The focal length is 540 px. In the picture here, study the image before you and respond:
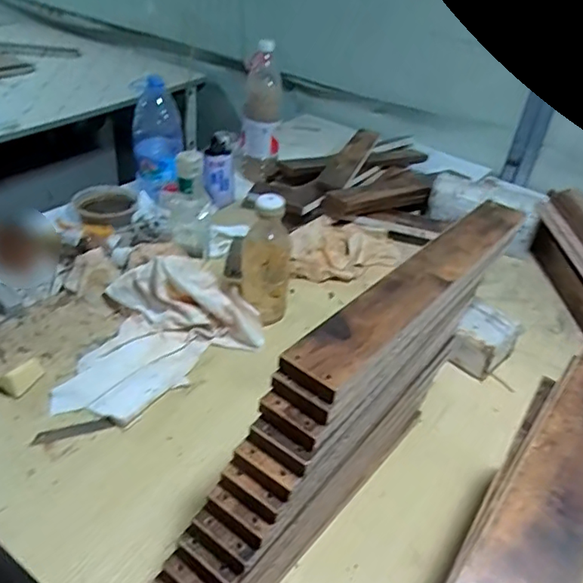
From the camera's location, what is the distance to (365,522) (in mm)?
598

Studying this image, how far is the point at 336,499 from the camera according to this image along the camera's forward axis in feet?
1.902

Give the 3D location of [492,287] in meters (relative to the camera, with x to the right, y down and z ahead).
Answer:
(0.367, -0.008, 0.993)

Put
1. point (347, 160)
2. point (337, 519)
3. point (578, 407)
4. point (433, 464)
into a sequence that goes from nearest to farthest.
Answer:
1. point (578, 407)
2. point (337, 519)
3. point (433, 464)
4. point (347, 160)

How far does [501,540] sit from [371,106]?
146.0cm

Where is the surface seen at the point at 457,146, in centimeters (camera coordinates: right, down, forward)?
(45.2, -39.5, 148.3)

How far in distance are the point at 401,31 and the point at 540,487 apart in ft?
4.934

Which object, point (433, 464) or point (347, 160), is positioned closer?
point (433, 464)

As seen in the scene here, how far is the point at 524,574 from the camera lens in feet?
1.073

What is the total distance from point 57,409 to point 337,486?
14.36 inches

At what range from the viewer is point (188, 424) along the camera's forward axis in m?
0.680

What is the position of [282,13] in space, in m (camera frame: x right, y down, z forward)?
(-0.029, -0.837, 1.634)

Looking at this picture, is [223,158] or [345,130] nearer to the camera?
[223,158]

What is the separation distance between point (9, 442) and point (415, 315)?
494mm

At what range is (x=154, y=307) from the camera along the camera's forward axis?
2.553ft

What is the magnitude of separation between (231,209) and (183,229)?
0.729ft

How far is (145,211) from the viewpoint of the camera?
3.419 feet

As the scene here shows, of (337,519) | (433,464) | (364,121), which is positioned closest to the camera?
(337,519)

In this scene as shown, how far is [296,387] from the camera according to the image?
0.454 m

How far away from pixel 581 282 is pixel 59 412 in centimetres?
84.6

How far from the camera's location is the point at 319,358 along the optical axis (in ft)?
1.512

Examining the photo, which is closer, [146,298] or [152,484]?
[152,484]

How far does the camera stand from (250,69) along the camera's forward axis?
3.633ft
